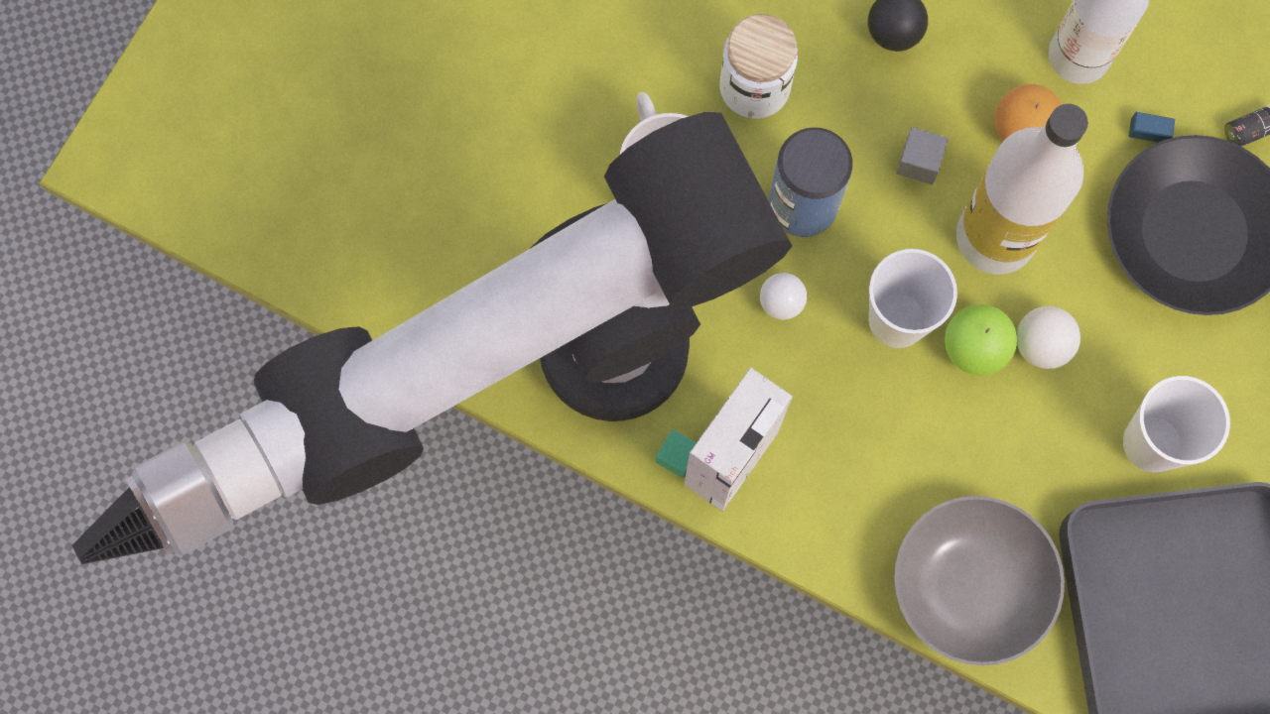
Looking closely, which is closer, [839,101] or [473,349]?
[473,349]

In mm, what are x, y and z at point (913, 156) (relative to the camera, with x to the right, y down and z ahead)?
(257, -185, 1783)

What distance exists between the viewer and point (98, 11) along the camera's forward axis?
2825mm

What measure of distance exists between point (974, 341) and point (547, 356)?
382 mm

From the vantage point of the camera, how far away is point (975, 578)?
5.657 ft

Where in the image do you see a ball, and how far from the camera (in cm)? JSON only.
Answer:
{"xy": [1048, 337], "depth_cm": 172.4}

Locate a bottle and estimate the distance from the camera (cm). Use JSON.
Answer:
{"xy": [1023, 192], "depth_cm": 160.1}

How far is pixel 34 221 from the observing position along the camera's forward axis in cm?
274.9

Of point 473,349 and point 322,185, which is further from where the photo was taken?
point 322,185

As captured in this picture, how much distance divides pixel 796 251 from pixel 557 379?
0.847ft

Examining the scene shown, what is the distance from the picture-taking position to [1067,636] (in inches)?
67.59

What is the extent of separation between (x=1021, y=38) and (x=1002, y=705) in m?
1.083

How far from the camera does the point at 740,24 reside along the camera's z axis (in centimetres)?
174.1

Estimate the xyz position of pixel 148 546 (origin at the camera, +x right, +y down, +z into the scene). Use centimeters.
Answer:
(-39.8, 15.5, 158.2)

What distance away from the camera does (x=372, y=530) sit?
104.28 inches

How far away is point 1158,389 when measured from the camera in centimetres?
167.2

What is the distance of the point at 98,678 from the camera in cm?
260.0

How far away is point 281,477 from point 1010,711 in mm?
1349

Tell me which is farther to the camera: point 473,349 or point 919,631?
point 919,631
